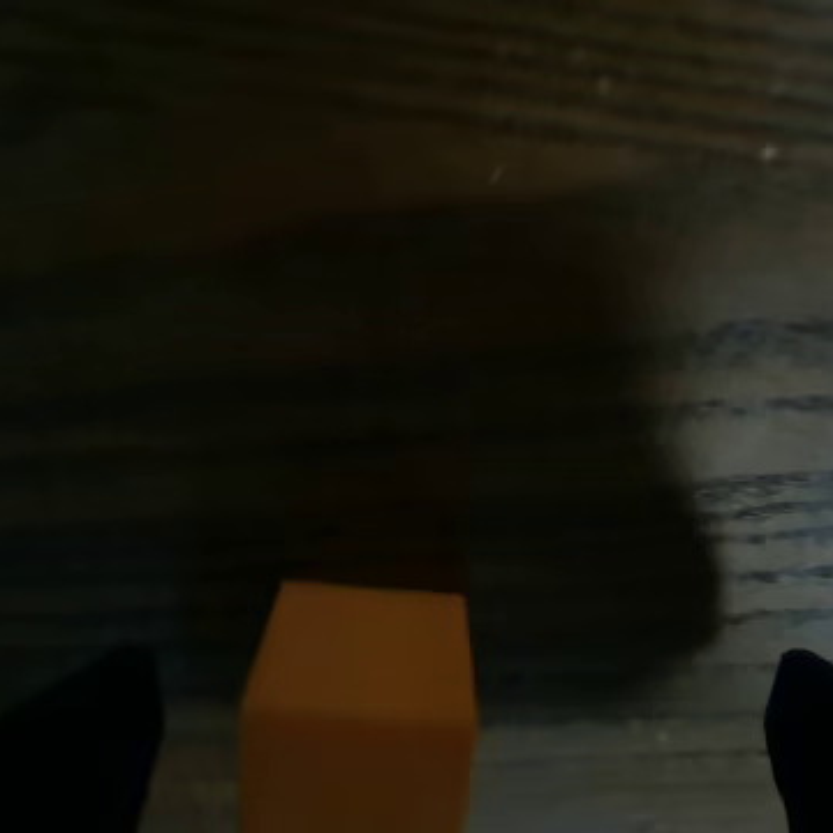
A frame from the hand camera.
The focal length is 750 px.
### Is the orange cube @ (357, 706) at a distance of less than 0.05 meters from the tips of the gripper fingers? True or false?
true

